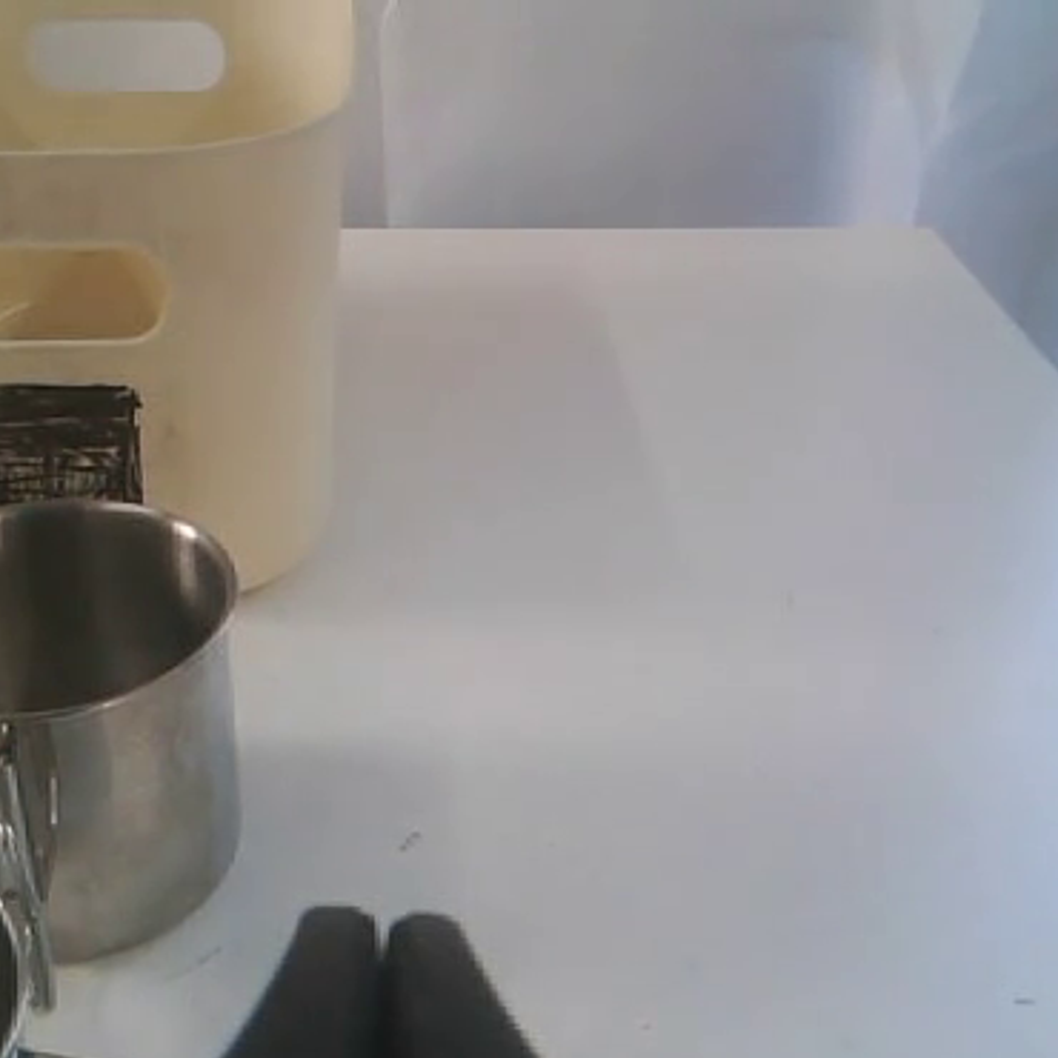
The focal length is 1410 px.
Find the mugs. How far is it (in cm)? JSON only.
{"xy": [58, 719], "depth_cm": 30.4}
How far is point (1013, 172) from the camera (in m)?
0.774
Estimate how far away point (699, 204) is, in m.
0.809
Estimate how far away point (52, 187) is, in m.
0.390
